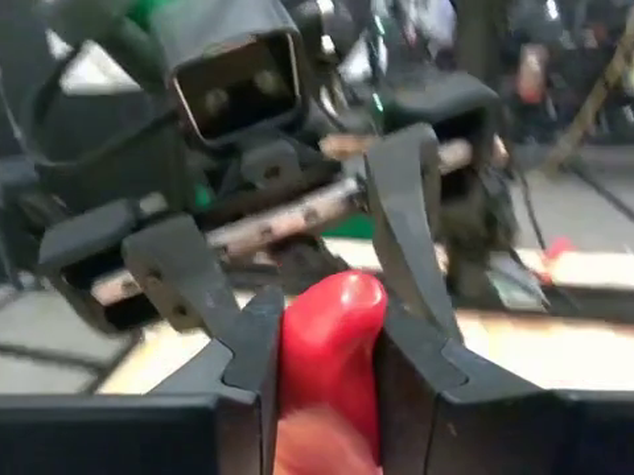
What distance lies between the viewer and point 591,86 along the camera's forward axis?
3548 millimetres

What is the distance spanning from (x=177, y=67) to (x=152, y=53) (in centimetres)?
5.6

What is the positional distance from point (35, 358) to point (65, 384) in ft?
0.924

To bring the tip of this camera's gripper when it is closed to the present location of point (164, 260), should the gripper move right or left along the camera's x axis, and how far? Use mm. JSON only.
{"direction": "left", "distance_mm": 57}

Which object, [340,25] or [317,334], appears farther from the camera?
[340,25]

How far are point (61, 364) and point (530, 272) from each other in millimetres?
1869

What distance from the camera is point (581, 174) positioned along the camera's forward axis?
3.907 m

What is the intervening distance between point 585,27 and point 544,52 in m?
0.309

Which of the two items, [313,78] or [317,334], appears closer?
[317,334]

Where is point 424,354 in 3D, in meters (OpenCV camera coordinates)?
(0.017, 0.019, 0.071)

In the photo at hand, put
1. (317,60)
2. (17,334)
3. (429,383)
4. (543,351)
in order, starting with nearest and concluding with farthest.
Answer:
1. (429,383)
2. (317,60)
3. (543,351)
4. (17,334)

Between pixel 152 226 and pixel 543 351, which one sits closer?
pixel 152 226

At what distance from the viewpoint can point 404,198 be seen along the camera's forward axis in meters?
0.158

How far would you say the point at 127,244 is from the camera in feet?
0.490

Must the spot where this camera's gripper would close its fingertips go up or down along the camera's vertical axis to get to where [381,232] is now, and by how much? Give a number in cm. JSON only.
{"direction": "up", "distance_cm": 2.0}

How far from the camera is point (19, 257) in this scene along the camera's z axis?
238.7cm

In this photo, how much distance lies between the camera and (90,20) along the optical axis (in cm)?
17.6

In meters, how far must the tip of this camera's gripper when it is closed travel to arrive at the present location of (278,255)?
0.085

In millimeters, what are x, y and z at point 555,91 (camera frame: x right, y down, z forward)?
(1916, -1179, 3585)

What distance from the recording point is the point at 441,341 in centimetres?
7.6

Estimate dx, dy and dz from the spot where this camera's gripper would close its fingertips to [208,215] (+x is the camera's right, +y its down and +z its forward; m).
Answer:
(-0.047, -0.027, 0.062)

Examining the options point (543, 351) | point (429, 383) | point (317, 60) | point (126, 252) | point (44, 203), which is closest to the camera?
point (429, 383)

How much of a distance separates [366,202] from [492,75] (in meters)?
0.315

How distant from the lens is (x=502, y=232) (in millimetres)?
495

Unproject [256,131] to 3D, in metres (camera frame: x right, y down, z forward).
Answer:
(-0.025, -0.044, 0.175)

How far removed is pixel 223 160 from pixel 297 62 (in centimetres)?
5.0

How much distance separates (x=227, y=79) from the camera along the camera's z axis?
15.2 cm
